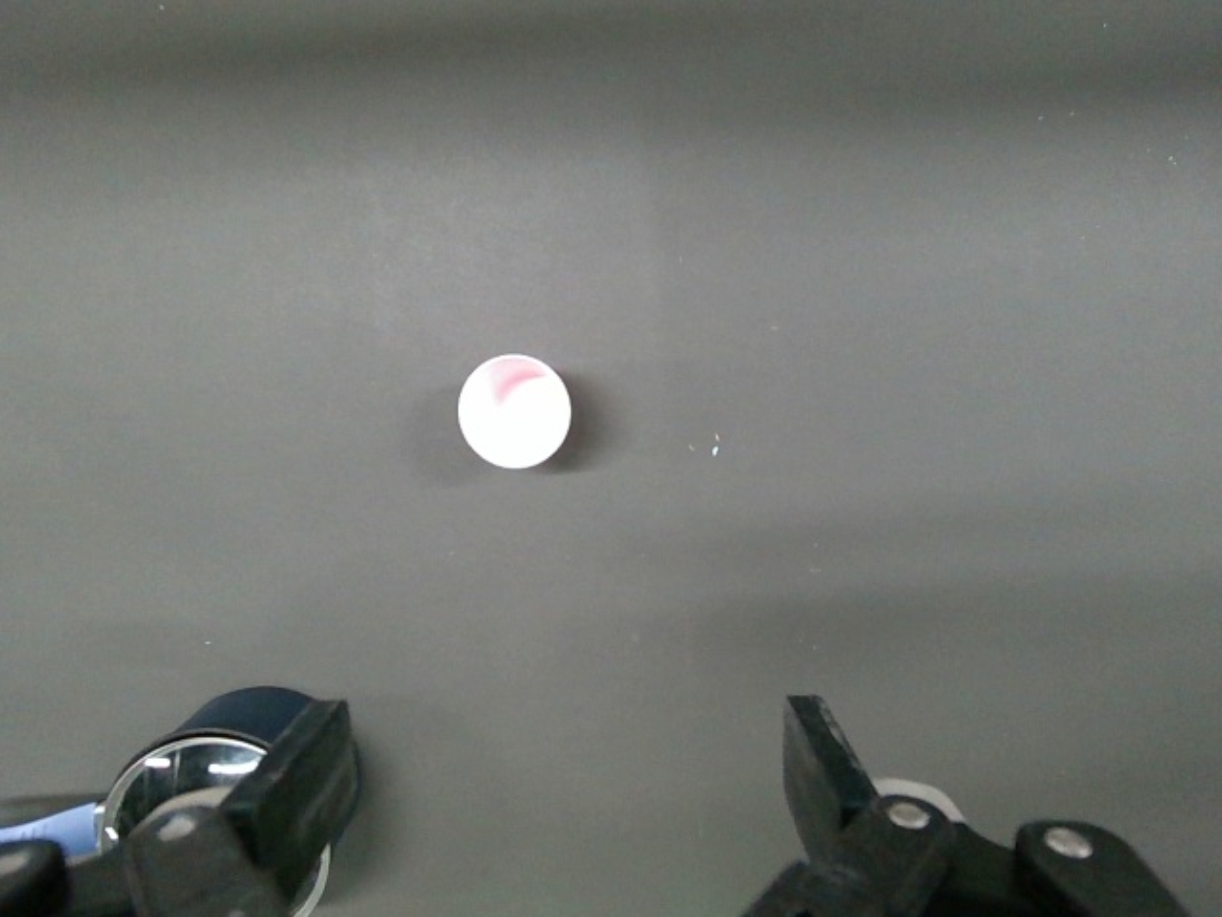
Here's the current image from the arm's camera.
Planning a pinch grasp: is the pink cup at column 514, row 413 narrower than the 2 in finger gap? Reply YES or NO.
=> NO
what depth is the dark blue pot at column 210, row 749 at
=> 55.3 cm
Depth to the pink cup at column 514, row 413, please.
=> 51.8 cm
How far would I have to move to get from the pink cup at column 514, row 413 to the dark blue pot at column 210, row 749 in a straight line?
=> 34.5 cm
